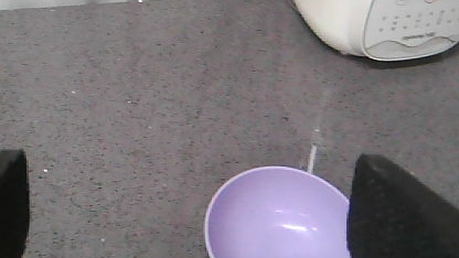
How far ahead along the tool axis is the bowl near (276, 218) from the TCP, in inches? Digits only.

12.1

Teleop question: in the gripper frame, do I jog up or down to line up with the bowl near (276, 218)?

down

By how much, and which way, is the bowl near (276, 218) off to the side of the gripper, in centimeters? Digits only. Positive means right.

+8.0

